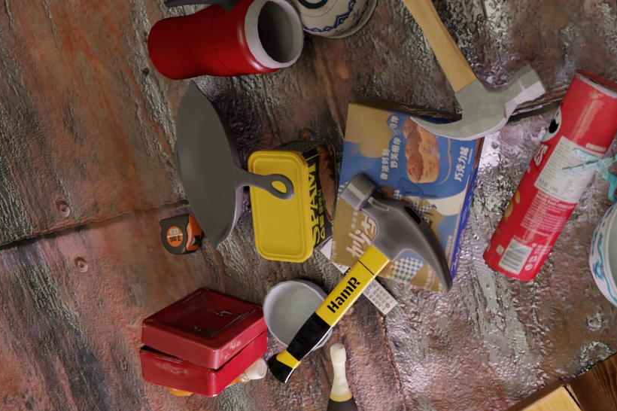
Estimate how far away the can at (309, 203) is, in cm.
87.1
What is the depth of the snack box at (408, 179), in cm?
83.5
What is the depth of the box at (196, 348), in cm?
97.8
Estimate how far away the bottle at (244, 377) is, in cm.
105.5
